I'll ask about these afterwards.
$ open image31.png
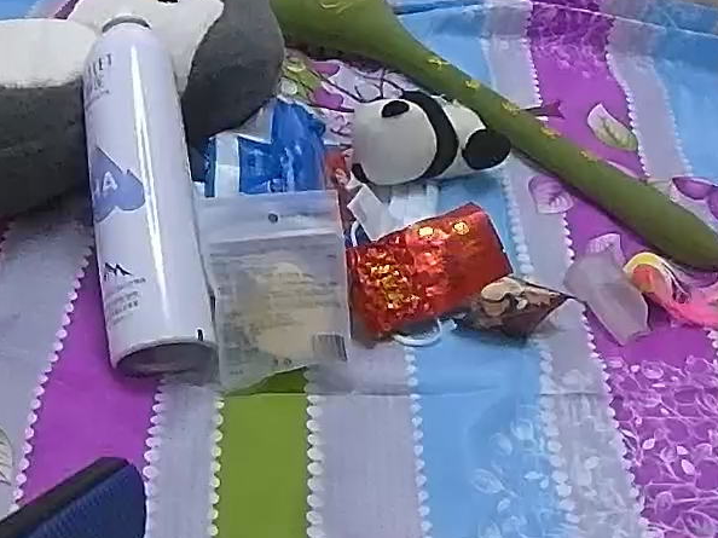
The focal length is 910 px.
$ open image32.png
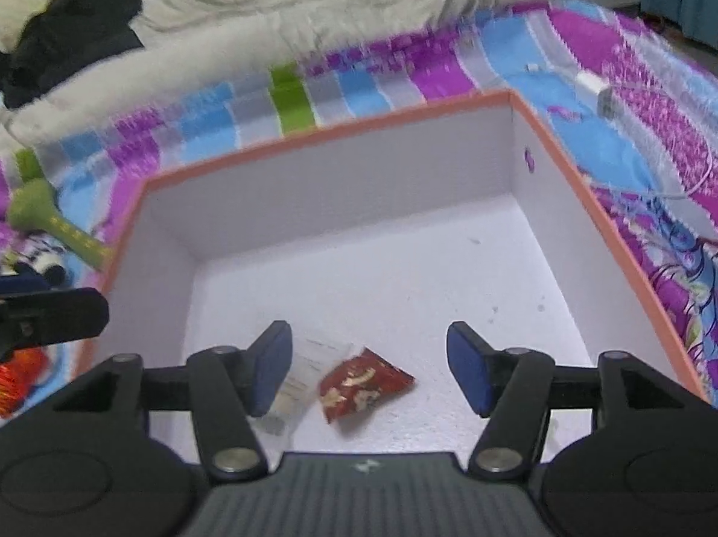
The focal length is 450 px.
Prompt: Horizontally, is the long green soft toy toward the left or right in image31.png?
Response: right

